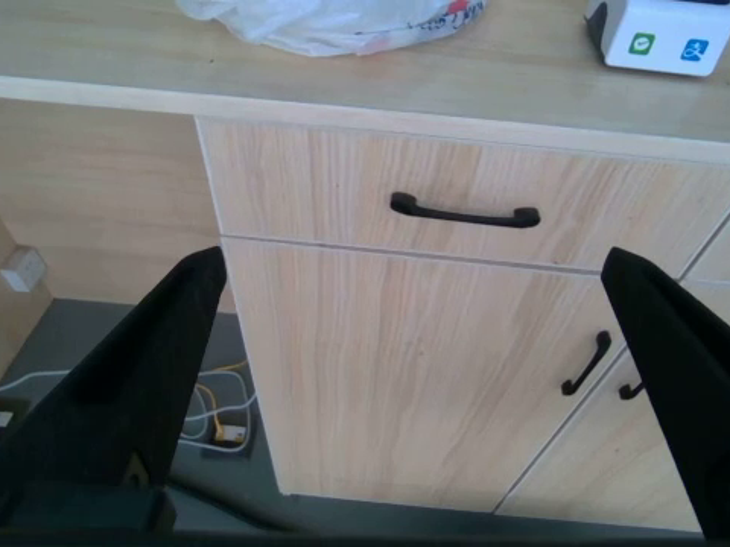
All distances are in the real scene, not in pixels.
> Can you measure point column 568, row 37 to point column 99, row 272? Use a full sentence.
The actual distance between point column 568, row 37 and point column 99, row 272 is close to 122.7 centimetres.
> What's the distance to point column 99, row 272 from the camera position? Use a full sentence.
Point column 99, row 272 sits 130.2 centimetres from the camera.
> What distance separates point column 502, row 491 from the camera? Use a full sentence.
Looking through the camera, point column 502, row 491 is about 91.8 centimetres away.
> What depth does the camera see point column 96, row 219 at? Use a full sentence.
The camera depth at point column 96, row 219 is 115.9 centimetres.
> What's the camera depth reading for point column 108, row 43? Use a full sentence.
From where the picture was taken, point column 108, row 43 is about 42.0 centimetres away.
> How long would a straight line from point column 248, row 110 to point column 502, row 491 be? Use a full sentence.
The straight-line distance between point column 248, row 110 and point column 502, row 491 is 83.4 centimetres.
